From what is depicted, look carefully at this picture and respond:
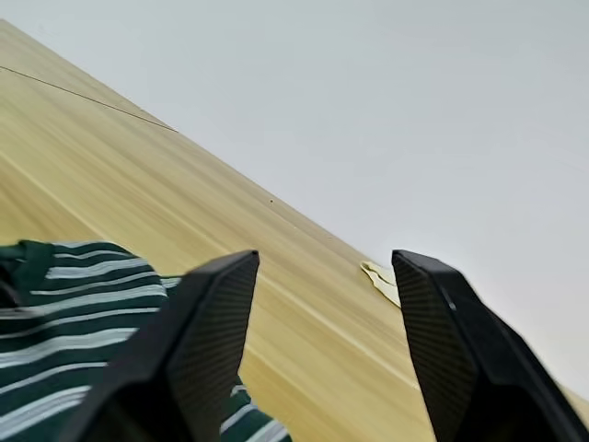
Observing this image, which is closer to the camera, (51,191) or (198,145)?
(51,191)

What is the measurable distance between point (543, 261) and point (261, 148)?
2.017 feet

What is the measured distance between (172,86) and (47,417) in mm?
713

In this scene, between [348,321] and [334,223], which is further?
[334,223]

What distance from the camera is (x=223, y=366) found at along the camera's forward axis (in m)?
0.07

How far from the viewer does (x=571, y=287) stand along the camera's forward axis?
0.52m

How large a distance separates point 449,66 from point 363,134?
0.19m

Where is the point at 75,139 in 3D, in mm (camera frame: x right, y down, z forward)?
(-324, -140, 405)

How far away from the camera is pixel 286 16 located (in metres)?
0.56

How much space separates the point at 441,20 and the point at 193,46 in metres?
0.51

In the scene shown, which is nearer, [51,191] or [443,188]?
[51,191]

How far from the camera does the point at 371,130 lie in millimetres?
577

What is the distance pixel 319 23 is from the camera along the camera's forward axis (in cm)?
55.2

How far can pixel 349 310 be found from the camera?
40.5 centimetres

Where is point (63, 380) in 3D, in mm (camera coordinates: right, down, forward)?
(-136, 84, 160)

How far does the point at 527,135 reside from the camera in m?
0.50

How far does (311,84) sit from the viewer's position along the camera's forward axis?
0.58 m
